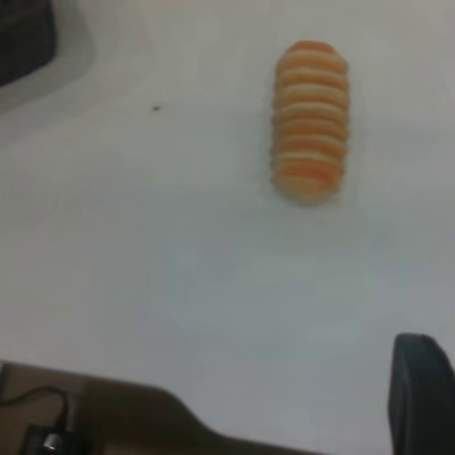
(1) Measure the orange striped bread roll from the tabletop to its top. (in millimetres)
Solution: Approx. 43 millimeters.
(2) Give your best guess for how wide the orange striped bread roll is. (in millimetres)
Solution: Approx. 59 millimeters.
